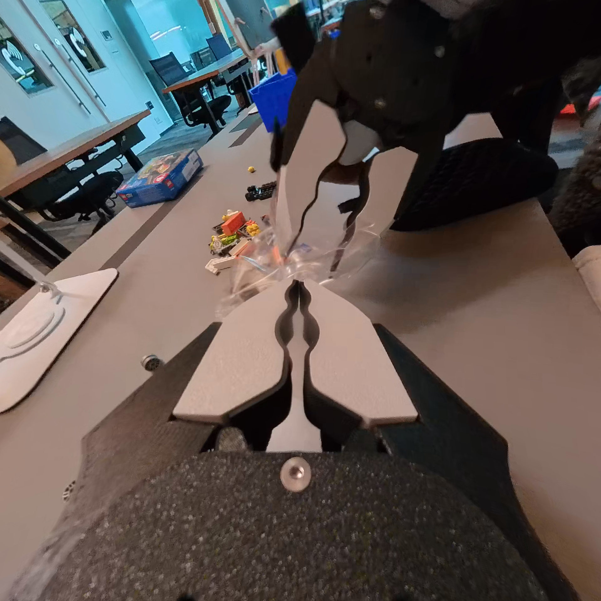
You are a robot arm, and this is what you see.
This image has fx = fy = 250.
Point (x=146, y=20) is how far from the camera? Answer in a sentence.
I'd say 448.3 cm.
What's the camera depth reading for point (x=525, y=372)? Tell me briefly.
About 16.0 cm.
I need to know which of point (x=166, y=576) and point (x=163, y=384) is farther from the camera. Answer in a sentence.
Point (x=163, y=384) lies farther out.
Looking at this photo, what's the depth of point (x=139, y=0)? Tell me briefly.
Close to 428.8 cm.
what is distance of point (x=391, y=362) to the camera
Answer in a sentence.
Its depth is about 7.9 cm.
